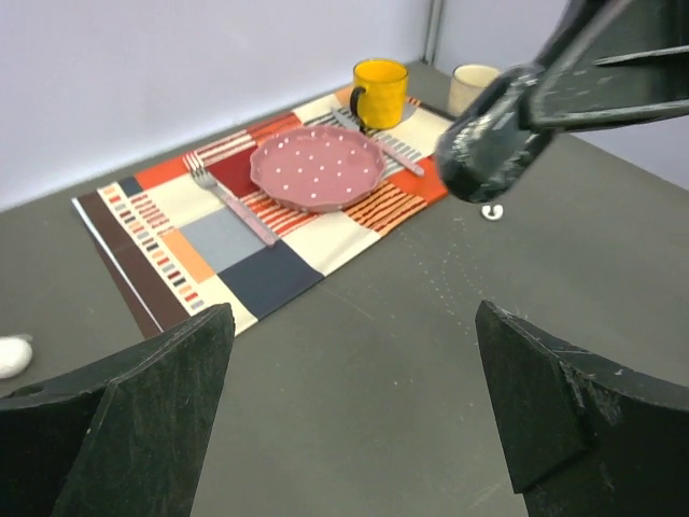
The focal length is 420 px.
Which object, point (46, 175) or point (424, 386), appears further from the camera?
point (46, 175)

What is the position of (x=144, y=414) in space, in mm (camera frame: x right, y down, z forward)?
(-44, 33, 90)

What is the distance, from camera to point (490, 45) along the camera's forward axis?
832mm

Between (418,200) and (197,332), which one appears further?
(418,200)

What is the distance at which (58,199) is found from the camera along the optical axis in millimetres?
576

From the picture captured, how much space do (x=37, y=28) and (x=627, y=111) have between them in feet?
2.042

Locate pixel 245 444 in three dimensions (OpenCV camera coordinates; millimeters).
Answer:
(-91, 162, 367)

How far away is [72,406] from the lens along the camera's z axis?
0.067 metres

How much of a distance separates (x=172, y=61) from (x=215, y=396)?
628mm

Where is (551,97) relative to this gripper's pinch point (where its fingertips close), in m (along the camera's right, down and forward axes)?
(0.082, -0.086, 0.022)

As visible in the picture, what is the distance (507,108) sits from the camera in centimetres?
17.4

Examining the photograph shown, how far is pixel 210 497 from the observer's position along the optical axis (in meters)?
0.338

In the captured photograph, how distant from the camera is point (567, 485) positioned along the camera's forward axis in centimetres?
8.5

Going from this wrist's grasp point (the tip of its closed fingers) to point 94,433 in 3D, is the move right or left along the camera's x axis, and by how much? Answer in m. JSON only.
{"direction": "left", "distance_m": 0.046}

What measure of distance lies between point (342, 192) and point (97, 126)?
1.208 feet

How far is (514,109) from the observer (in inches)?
6.87

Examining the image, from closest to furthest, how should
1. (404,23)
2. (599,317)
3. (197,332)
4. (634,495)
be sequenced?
(634,495) → (197,332) → (599,317) → (404,23)

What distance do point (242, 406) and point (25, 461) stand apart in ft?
1.155

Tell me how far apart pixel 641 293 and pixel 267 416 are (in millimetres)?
443

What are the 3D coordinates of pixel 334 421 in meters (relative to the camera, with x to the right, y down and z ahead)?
(-0.014, 0.148, 0.383)

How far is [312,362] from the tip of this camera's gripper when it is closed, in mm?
288

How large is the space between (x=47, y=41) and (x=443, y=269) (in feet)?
1.825

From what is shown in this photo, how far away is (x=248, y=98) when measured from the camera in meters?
0.735

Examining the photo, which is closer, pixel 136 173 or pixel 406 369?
pixel 406 369

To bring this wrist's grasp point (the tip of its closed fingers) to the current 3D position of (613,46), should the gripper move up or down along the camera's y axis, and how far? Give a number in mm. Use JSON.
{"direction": "up", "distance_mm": 107}

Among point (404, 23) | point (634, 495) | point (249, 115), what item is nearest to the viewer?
point (634, 495)

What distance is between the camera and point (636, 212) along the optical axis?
23.07 inches
